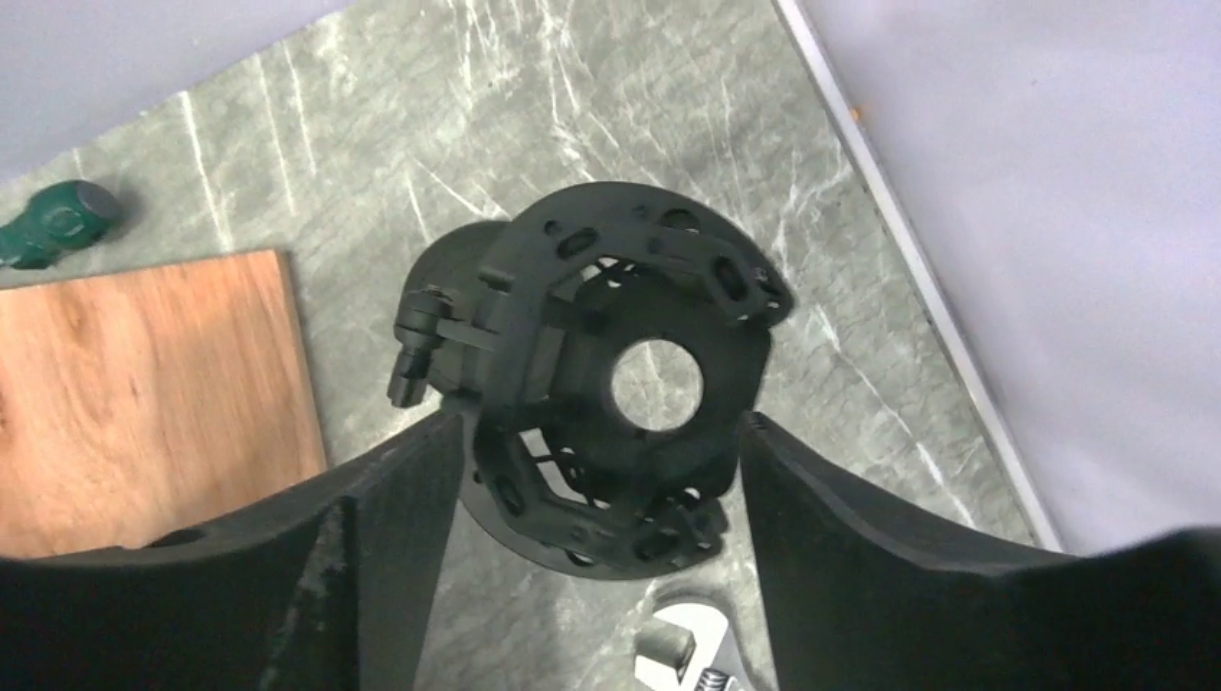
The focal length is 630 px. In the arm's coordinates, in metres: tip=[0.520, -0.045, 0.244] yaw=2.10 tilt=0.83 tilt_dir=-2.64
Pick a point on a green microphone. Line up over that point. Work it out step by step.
Green microphone: pixel (69, 216)
Where the gripper would land: (599, 401)
Offset right in the image ≈ -0.282 m
Offset up in the image ≈ 0.079 m
Image right, in the arm's axes = (cos(yaw), sin(yaw)) = (cos(2.10), sin(2.10)) = (-0.505, 0.863)
Image up, in the arm's axes = (-sin(yaw), cos(yaw)) = (-0.863, -0.505)
Move = offset right × image right + offset up × image up = -0.282 × (-0.505, 0.863) + 0.079 × (-0.863, -0.505) = (0.074, -0.283) m
New position = tip + move = (0.520, -0.045) + (0.074, -0.283) = (0.594, -0.328) m
Distance to move = √(0.074² + (-0.283)²) = 0.293 m
Lined up to begin with (within 0.02 m)? 0.293 ≥ 0.02, so no
